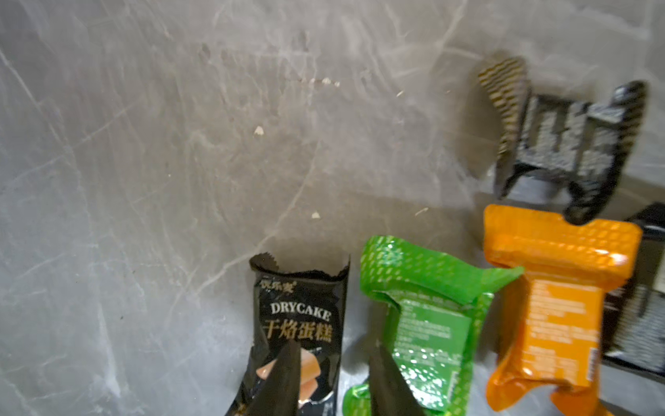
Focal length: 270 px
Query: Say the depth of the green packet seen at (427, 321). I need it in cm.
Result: 12.0
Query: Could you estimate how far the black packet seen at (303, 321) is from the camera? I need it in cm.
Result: 12.2
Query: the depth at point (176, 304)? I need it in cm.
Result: 13.7
